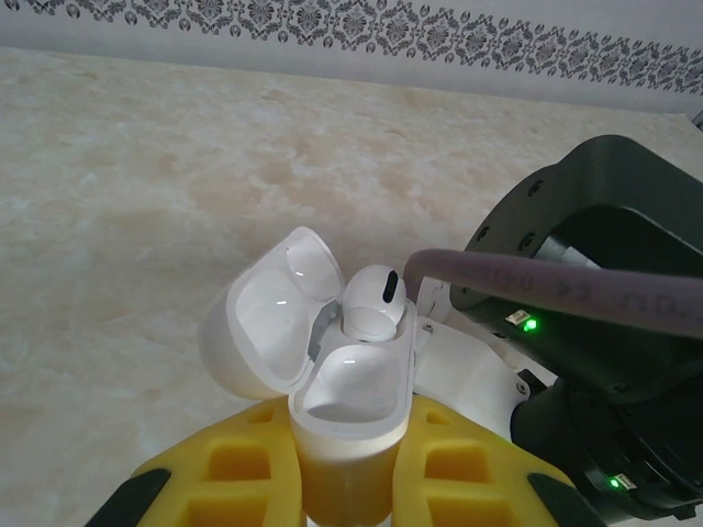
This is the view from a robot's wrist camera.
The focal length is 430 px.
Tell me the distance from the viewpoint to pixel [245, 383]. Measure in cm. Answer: I'd say 6.8 cm.
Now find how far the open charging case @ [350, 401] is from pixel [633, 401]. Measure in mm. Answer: Just about 107 mm.
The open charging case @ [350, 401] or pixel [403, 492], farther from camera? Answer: The open charging case @ [350, 401] is more distant.
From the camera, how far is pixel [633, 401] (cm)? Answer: I'd say 13.4 cm.
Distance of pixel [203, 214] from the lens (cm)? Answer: About 40.3 cm from the camera.
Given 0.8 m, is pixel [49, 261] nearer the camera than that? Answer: Yep.
